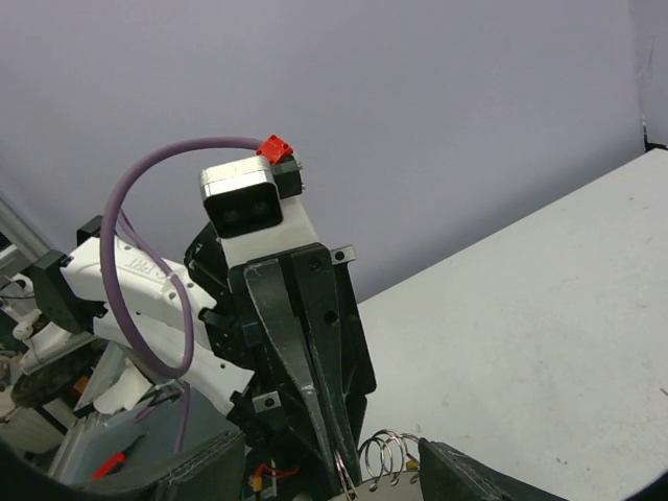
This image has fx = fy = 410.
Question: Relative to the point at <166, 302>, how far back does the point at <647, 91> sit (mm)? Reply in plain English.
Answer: About 325 mm further away.

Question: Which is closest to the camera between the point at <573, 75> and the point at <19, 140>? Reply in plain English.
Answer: It's the point at <19, 140>.

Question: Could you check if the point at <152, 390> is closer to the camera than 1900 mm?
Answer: Yes.

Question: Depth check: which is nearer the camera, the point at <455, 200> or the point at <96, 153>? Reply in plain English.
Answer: It looks like the point at <96, 153> is nearer.

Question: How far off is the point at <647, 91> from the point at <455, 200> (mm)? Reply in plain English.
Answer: I'd say 384 mm.

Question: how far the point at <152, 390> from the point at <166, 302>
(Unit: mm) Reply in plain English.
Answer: Close to 526 mm.

